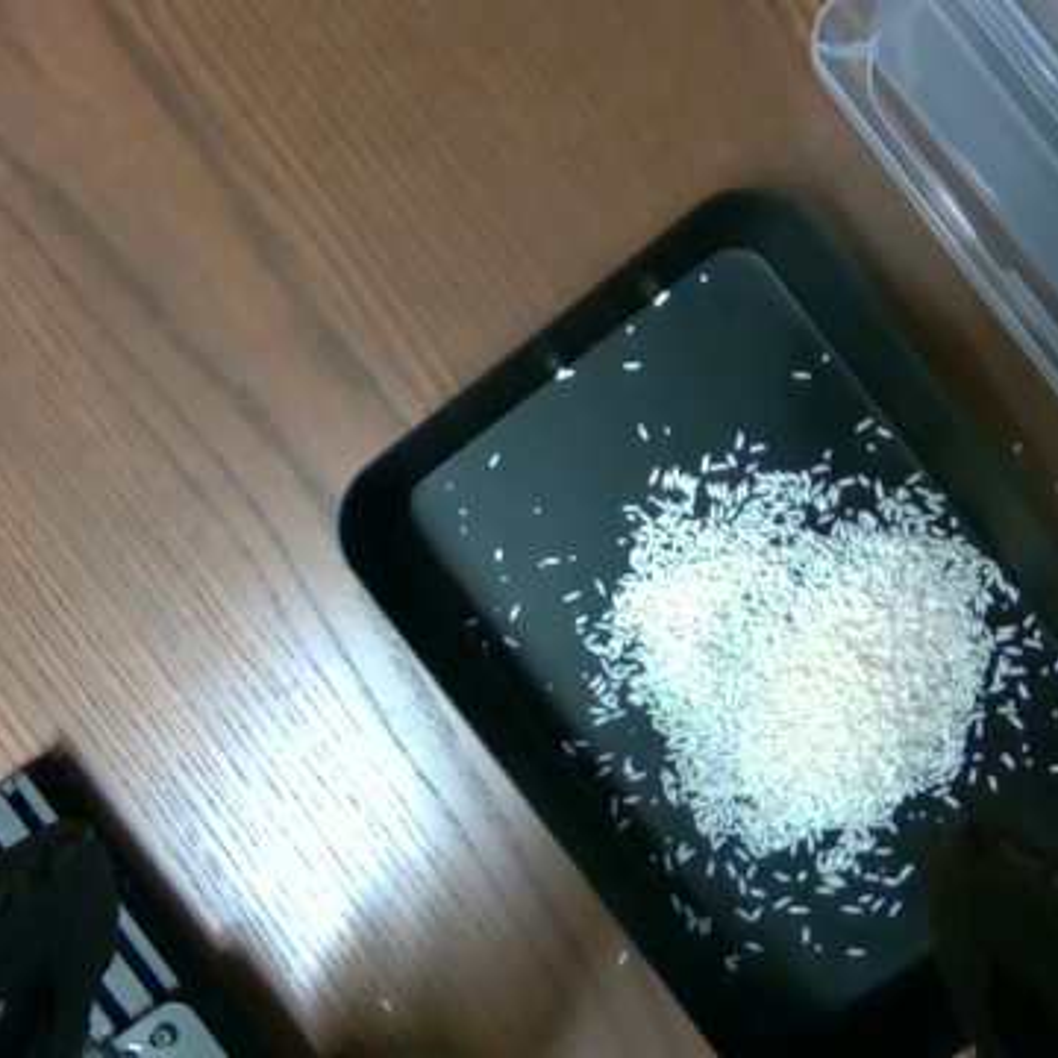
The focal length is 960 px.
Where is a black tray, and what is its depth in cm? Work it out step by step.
Location: (730, 339)
Edge pixels: (566, 848), (1022, 500)
Apparent size = √((1022 − 566)² + (848 − 500)²) = 574 px
Physical size ≈ 20.5 cm
Distance from the camera = focal length × physical size / apparent size = 960 × 20.5 / 574 = 34.3 cm
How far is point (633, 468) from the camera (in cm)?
34.9
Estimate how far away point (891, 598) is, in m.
0.340
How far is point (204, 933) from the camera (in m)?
0.382
